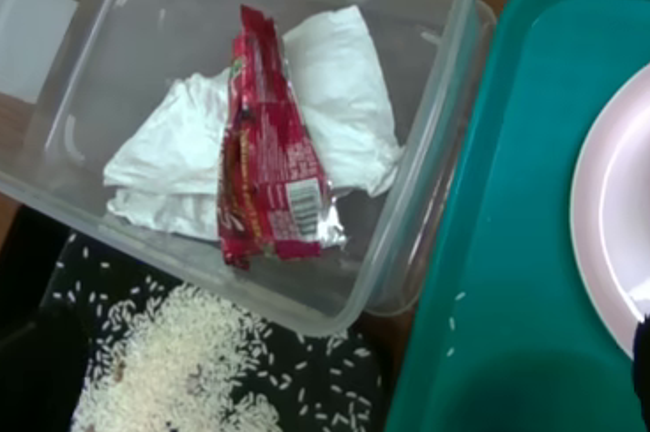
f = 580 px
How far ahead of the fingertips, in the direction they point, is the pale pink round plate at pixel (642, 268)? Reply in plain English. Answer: 15 cm forward.
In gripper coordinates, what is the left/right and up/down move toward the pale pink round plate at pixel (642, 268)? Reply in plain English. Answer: Shift 13 cm right and 11 cm down.
